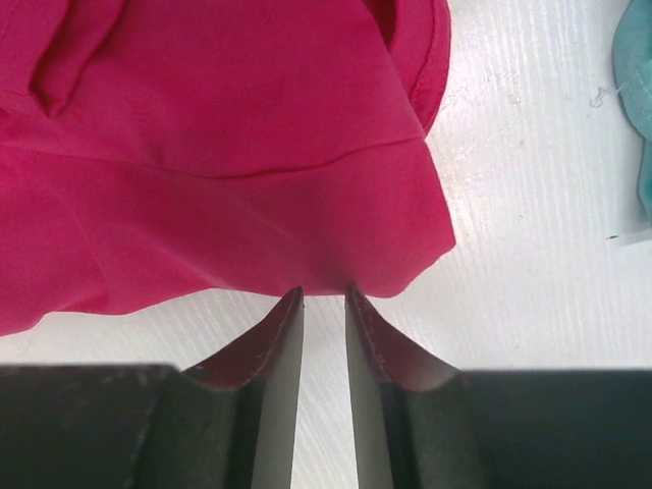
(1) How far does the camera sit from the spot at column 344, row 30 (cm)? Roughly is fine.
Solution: 14
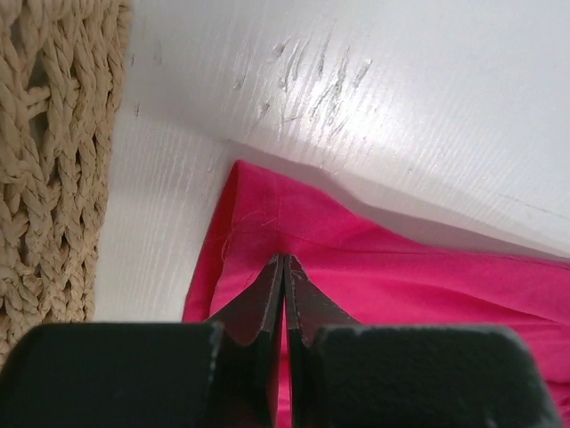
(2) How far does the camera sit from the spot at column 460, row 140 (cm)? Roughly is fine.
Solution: 19
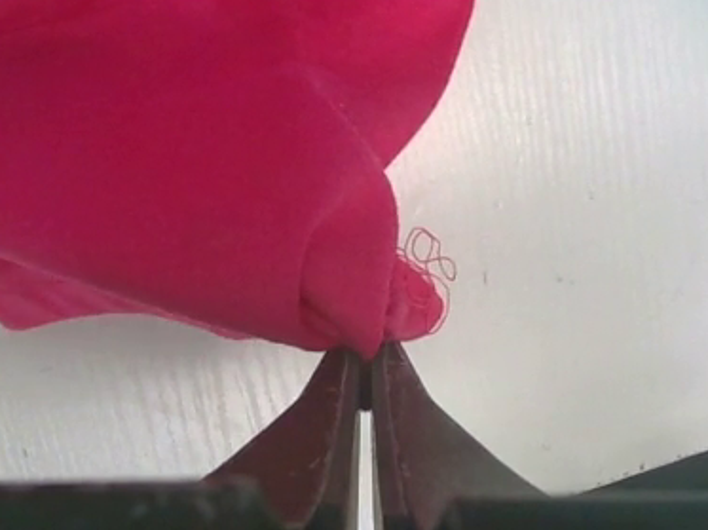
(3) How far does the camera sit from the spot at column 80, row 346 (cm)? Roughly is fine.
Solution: 22
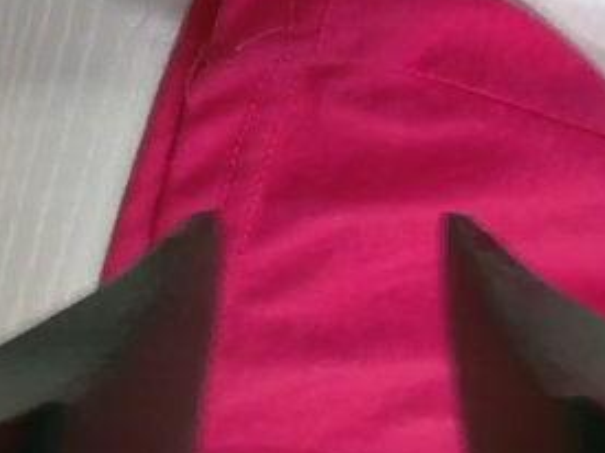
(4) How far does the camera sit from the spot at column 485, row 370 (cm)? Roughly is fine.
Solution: 11
